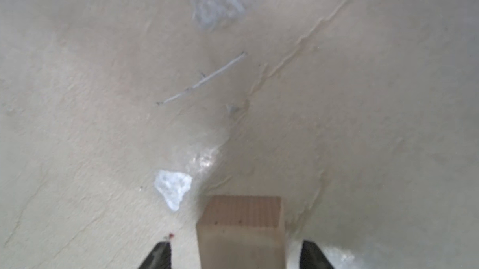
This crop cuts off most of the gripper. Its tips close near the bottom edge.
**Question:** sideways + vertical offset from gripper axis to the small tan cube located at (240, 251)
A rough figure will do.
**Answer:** right: 3 millimetres, up: 4 millimetres

